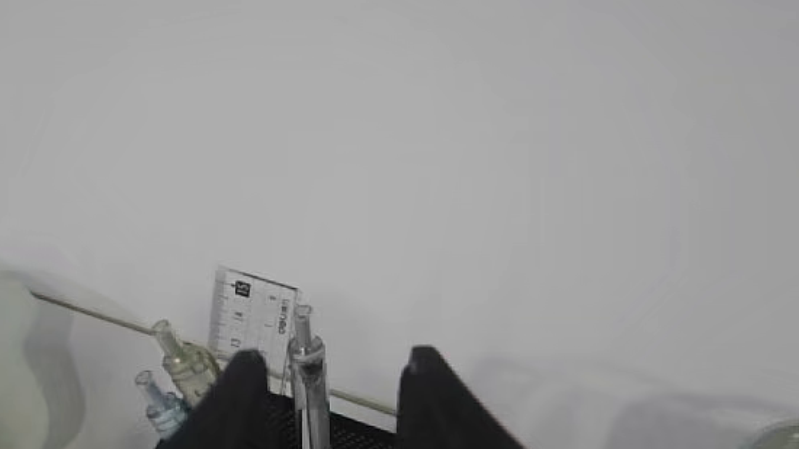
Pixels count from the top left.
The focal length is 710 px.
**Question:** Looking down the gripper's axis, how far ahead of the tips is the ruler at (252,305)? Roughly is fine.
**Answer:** About 10 cm

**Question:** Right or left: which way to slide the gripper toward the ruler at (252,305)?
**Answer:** Left

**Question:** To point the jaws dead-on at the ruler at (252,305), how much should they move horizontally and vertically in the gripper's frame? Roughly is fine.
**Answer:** Left: 2 cm, down: 5 cm

